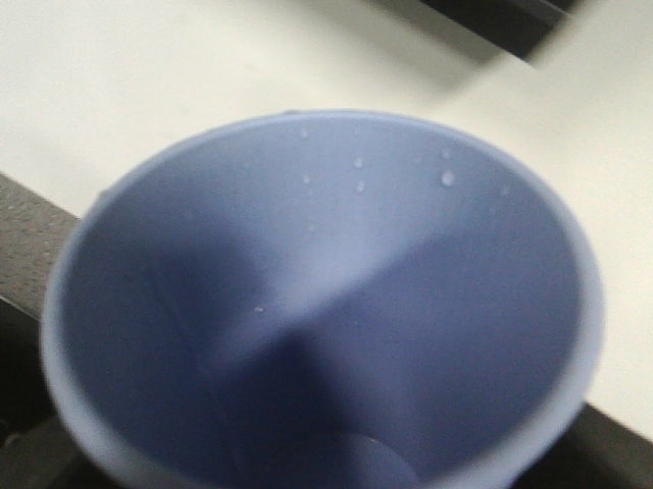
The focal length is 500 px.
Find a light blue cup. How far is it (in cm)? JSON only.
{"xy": [328, 306], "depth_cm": 13.4}
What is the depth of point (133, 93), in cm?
36.3
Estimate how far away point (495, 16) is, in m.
0.220
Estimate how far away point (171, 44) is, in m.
0.334
